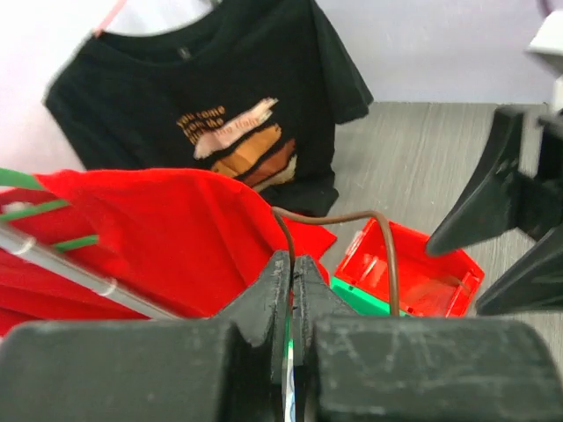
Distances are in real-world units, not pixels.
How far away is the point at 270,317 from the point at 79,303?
0.540 meters

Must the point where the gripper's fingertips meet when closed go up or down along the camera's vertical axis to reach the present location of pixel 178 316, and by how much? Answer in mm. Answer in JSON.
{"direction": "down", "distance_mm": 137}

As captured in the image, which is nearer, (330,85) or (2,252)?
(2,252)

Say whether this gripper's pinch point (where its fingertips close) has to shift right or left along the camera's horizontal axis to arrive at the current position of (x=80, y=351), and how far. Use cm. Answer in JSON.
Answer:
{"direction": "left", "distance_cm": 2.1}

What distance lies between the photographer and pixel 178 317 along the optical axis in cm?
56.6

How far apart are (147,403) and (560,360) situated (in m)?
0.603

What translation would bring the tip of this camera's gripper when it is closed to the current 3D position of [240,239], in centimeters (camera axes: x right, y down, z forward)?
(-4.5, 1.1, 25.1)

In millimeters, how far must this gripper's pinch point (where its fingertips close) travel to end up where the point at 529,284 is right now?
161

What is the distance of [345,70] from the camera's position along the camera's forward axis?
0.562 m

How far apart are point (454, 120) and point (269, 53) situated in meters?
0.422

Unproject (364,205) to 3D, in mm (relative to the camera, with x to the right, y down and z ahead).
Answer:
(157, -11, 712)

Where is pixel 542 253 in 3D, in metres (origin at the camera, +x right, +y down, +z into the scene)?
(0.150, 0.024, 0.211)

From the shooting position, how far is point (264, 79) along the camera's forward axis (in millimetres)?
576

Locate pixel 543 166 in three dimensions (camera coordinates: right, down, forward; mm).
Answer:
(185, -31, 259)

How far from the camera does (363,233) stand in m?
0.586

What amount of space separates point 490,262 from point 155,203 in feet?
1.635

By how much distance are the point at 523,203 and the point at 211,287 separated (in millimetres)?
360

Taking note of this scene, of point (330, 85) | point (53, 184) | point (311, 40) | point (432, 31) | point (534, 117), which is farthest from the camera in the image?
point (432, 31)

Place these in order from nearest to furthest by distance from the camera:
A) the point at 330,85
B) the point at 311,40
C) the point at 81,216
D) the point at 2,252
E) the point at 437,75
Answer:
the point at 81,216 → the point at 2,252 → the point at 311,40 → the point at 330,85 → the point at 437,75

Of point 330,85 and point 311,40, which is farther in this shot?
point 330,85

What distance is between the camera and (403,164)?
2.407 feet

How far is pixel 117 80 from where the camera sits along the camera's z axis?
1.770ft

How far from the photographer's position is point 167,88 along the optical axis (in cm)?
55.9

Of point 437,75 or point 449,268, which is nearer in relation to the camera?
point 449,268

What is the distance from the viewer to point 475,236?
287 millimetres

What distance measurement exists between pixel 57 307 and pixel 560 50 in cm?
60.5

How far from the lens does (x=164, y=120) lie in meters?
0.598
